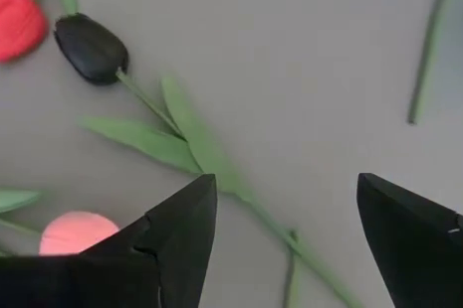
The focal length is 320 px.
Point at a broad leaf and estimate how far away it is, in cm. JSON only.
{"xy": [135, 134], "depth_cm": 20.1}
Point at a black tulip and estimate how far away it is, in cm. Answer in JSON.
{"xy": [93, 49], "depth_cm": 19.0}
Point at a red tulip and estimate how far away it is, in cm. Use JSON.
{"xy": [5, 21], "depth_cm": 19.1}
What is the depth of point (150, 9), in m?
0.220
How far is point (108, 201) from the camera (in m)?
0.195
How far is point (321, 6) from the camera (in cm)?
23.0
